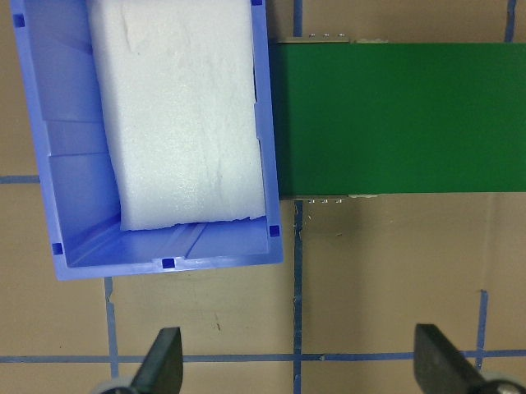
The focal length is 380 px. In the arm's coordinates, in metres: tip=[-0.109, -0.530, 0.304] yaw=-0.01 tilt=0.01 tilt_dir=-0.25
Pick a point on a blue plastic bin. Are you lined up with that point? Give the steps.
Blue plastic bin: pixel (90, 246)
Spot straight below the gripper: (278, 242)
Offset right in the picture ≈ -0.181 m
Offset up in the picture ≈ -0.009 m
Picture right, in the arm's axes = (cos(yaw), sin(yaw)) = (cos(-0.01), sin(-0.01)) = (1.000, -0.010)
Picture up, in the arm's axes = (-sin(yaw), cos(yaw)) = (0.010, 1.000)
Move = offset right × picture right + offset up × picture up = -0.181 × (1.000, -0.010) + (-0.009) × (0.010, 1.000) = (-0.181, -0.007) m
Goal = tip + move = (-0.109, -0.530) + (-0.181, -0.007) = (-0.290, -0.537) m
Length of the move = √((-0.181)² + (-0.007)²) = 0.181 m
Lined up (within 0.02 m)? 0.181 ≥ 0.02, so no
